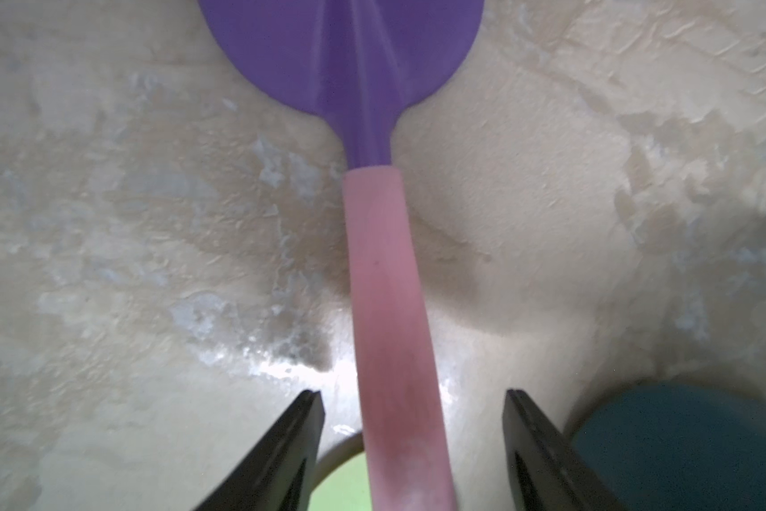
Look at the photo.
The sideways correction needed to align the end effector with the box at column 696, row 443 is 8.8 cm right.
